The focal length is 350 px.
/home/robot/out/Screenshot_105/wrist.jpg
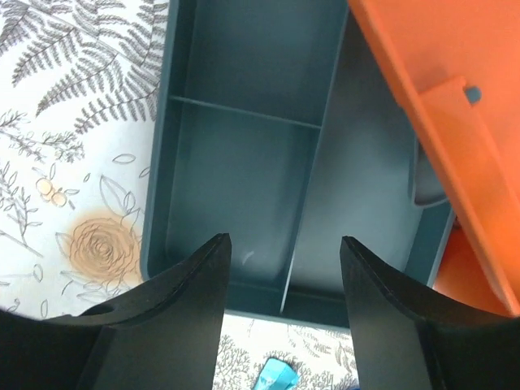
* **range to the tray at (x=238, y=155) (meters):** 0.197
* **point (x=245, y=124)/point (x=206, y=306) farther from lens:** point (x=245, y=124)
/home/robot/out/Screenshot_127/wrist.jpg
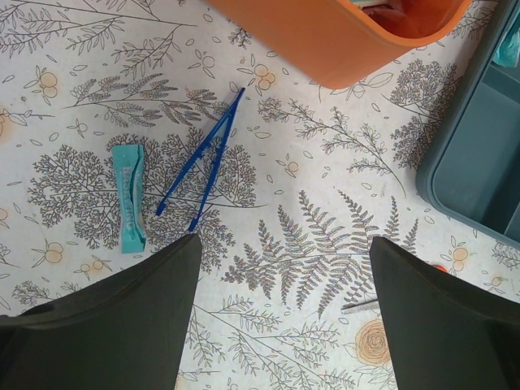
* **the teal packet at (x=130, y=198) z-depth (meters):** 0.246
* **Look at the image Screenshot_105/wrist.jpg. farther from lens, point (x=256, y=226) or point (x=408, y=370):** point (x=256, y=226)
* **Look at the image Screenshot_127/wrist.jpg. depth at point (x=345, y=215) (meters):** 0.264
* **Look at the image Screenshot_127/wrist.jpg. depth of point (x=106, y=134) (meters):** 0.251
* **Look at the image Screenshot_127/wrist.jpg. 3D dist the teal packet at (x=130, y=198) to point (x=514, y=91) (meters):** 0.291
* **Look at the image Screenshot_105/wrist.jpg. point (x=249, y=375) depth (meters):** 0.232
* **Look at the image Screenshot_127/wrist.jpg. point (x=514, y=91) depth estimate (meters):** 0.246
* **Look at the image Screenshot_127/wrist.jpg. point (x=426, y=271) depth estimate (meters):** 0.097
